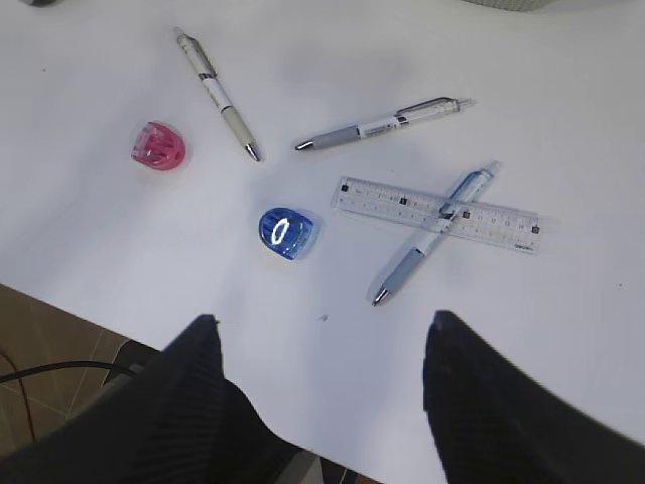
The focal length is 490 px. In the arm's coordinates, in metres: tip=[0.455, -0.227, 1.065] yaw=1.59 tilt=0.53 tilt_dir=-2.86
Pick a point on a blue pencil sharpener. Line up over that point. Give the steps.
Blue pencil sharpener: at (285, 229)
Spot straight below the gripper: (365, 282)
Gap right in the picture ≈ -0.062 m
Gap up in the picture ≈ 0.043 m
Picture right, in the arm's axes = (cos(yaw), sin(yaw)) = (cos(1.59), sin(1.59)) = (-0.019, 1.000)
Picture up, in the arm's axes = (-sin(yaw), cos(yaw)) = (-1.000, -0.019)
Move = gap right × picture right + gap up × picture up = -0.062 × (-0.019, 1.000) + 0.043 × (-1.000, -0.019) = (-0.042, -0.063) m
Goal = tip + move = (0.455, -0.227) + (-0.042, -0.063) = (0.413, -0.290) m
Distance to move = √((-0.042)² + (-0.063)²) = 0.076 m
Lined up before the move (within 0.02 m)? 0.076 ≥ 0.02, so no
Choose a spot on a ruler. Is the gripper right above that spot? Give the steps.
Ruler: at (514, 229)
Spot straight below the gripper: (365, 282)
Gap right in the picture ≈ 0.114 m
Gap up in the picture ≈ 0.041 m
Picture right, in the arm's axes = (cos(yaw), sin(yaw)) = (cos(1.59), sin(1.59)) = (-0.019, 1.000)
Picture up, in the arm's axes = (-sin(yaw), cos(yaw)) = (-1.000, -0.019)
Move = gap right × picture right + gap up × picture up = 0.114 × (-0.019, 1.000) + 0.041 × (-1.000, -0.019) = (-0.043, 0.113) m
Goal = tip + move = (0.455, -0.227) + (-0.043, 0.113) = (0.412, -0.114) m
Distance to move = √((-0.043)² + 0.113²) = 0.121 m
Lined up (within 0.02 m)? 0.121 ≥ 0.02, so no
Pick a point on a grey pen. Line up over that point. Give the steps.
Grey pen: at (188, 44)
Spot straight below the gripper: (365, 282)
Gap right in the picture ≈ -0.155 m
Gap up in the picture ≈ 0.210 m
Picture right, in the arm's axes = (cos(yaw), sin(yaw)) = (cos(1.59), sin(1.59)) = (-0.019, 1.000)
Picture up, in the arm's axes = (-sin(yaw), cos(yaw)) = (-1.000, -0.019)
Move = gap right × picture right + gap up × picture up = -0.155 × (-0.019, 1.000) + 0.210 × (-1.000, -0.019) = (-0.207, -0.159) m
Goal = tip + move = (0.455, -0.227) + (-0.207, -0.159) = (0.248, -0.386) m
Distance to move = √((-0.207)² + (-0.159)²) = 0.261 m
Lined up before the move (within 0.02 m)? 0.261 ≥ 0.02, so no
